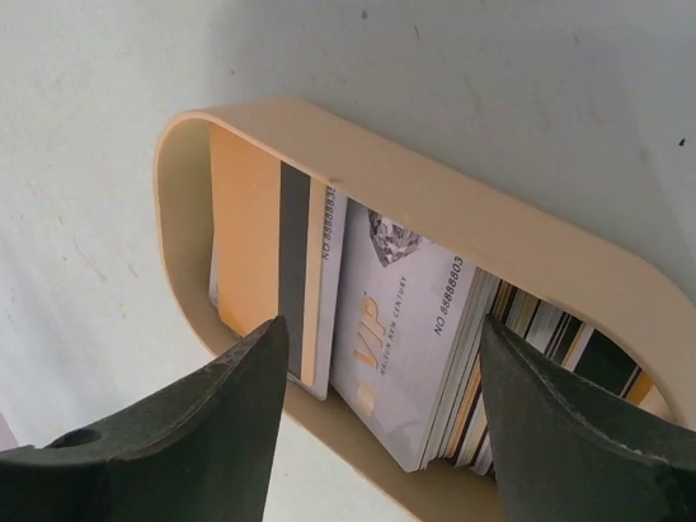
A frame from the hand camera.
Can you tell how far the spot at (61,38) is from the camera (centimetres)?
~29.9 cm

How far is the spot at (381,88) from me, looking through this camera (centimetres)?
~17.5 cm

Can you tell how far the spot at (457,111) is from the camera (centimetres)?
~16.0 cm

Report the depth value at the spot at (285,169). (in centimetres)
~16.4 cm

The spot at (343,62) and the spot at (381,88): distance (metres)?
~0.017 m

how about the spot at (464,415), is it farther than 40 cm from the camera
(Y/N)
N

